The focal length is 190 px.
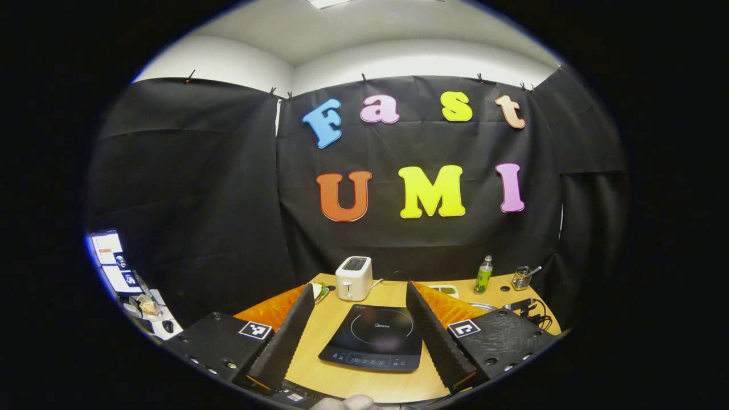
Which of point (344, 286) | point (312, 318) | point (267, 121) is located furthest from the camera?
point (267, 121)

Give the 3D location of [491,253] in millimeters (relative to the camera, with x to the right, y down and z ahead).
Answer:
(737, 297, 819)

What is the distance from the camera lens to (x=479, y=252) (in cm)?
84.5

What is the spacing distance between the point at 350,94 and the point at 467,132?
76.3 cm

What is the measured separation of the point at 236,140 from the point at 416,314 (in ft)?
3.81

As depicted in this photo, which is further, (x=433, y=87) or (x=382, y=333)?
(x=433, y=87)

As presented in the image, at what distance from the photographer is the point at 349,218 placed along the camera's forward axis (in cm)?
102.9

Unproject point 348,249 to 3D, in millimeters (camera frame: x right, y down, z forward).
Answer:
(-79, 282, 1036)

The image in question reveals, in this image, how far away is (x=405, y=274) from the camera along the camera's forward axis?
0.95 metres

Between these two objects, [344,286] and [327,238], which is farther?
[327,238]

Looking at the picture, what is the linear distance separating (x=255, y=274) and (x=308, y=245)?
0.40 meters

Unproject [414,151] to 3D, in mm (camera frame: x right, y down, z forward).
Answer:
(282, -341, 907)

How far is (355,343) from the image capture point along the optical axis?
0.39m

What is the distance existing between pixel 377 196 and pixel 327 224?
0.35 meters

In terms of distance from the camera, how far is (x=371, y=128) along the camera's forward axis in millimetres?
951

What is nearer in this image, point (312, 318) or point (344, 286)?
point (312, 318)

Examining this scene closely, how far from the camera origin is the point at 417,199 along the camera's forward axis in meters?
0.93

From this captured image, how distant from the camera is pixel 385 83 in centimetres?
88.8

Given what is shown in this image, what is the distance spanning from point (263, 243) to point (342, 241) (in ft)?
1.56

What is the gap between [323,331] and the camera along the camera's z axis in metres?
0.49

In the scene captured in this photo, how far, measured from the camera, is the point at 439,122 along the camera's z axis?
84.7 centimetres

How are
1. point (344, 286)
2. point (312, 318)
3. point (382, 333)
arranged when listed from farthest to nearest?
point (344, 286), point (312, 318), point (382, 333)

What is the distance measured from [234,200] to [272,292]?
2.198ft
